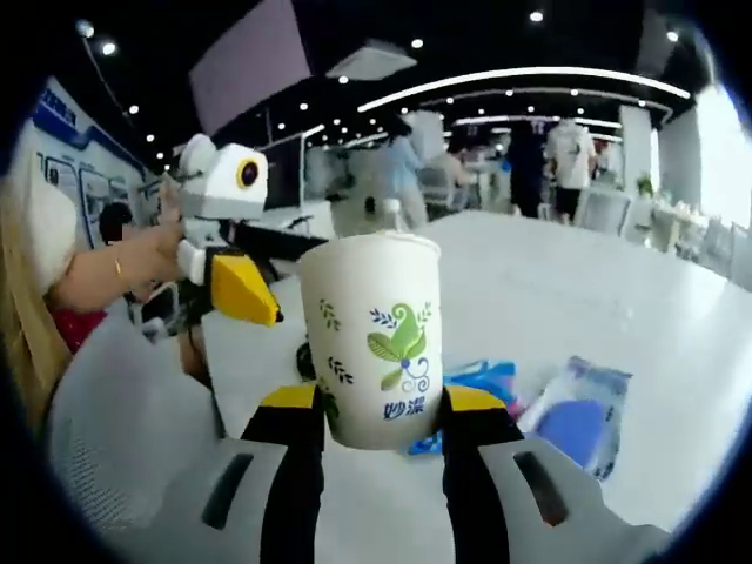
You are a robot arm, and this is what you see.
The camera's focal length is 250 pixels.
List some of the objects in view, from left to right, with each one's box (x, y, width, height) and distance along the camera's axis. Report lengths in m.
- clear plastic bottle: [382, 199, 27, 32]; 0.459 m
- blue plastic packet: [408, 360, 109, 95]; 0.220 m
- white chair: [418, 167, 39, 42]; 2.800 m
- white chair: [537, 203, 18, 18]; 2.038 m

